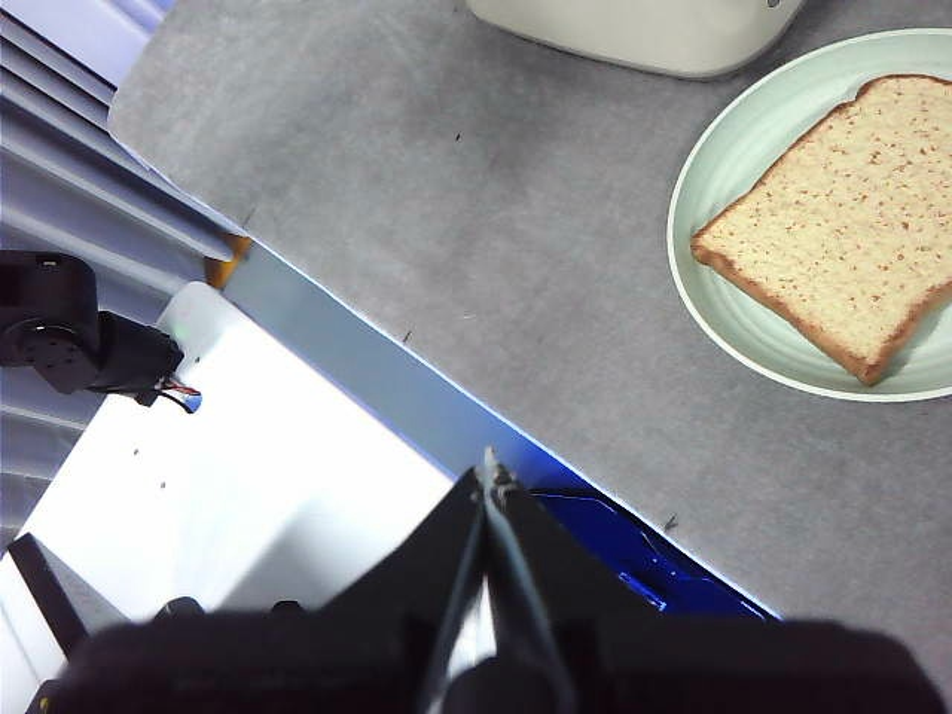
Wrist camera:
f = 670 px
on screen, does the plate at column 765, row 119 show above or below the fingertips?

Above

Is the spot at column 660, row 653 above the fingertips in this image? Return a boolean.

False

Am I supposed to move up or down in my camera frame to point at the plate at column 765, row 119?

up

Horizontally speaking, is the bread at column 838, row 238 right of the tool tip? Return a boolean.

True

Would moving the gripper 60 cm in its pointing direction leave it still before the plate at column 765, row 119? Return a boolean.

False

